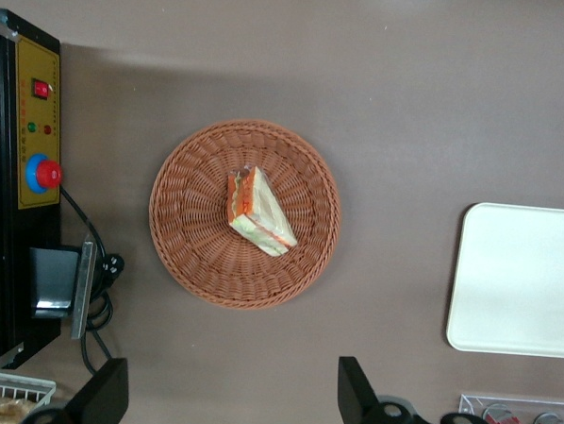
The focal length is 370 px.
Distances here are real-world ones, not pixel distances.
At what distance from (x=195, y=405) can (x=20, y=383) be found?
0.301 m

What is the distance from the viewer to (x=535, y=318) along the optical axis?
2.088 ft

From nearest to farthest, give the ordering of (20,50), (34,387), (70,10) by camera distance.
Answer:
(20,50), (70,10), (34,387)

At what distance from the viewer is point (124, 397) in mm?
137

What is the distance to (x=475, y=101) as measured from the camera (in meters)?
0.596

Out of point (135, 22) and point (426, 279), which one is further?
point (426, 279)

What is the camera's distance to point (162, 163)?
0.601 metres

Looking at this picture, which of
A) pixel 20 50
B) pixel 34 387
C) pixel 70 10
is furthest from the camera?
pixel 34 387

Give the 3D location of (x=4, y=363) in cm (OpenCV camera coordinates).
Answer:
(-37.9, 20.6, 49.8)

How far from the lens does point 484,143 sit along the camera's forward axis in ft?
1.981

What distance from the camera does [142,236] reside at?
61.4cm

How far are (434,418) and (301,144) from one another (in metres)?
0.552

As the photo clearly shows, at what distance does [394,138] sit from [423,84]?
3.79 inches

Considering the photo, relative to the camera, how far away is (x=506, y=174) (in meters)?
0.610

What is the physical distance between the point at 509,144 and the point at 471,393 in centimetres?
44.5

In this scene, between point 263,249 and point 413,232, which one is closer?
point 263,249

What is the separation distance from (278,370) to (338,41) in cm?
56.5

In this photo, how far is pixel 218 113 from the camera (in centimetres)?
59.2

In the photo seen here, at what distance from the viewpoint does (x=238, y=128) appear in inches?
21.33

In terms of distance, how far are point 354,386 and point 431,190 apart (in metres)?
0.548

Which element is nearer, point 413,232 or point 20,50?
point 20,50

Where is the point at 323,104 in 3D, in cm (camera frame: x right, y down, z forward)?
(6.8, -17.4, 59.3)

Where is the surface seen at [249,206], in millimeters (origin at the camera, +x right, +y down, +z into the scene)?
(-43, -7, 487)
